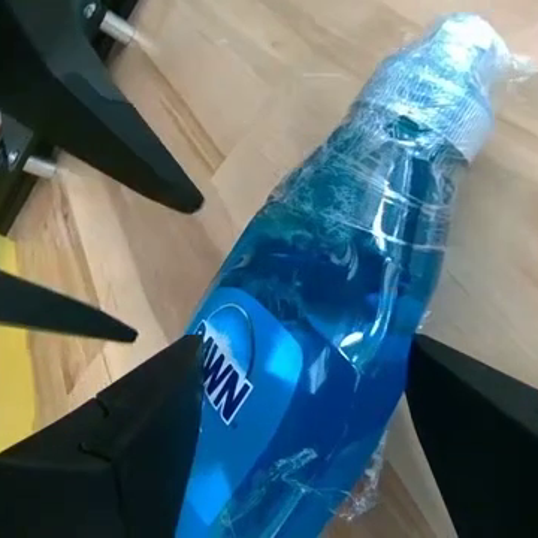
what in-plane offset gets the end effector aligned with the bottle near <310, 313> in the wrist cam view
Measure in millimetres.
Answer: Left: 2 millimetres, then up: 17 millimetres.
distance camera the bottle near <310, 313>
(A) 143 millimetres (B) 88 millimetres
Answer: (B) 88 millimetres
